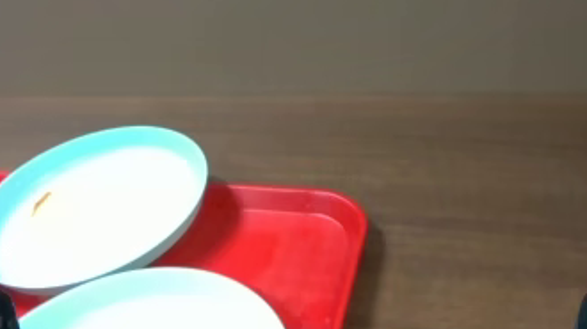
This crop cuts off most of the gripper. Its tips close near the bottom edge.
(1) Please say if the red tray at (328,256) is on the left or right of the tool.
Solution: right
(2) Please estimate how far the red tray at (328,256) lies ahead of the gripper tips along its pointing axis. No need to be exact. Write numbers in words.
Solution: twenty-four centimetres
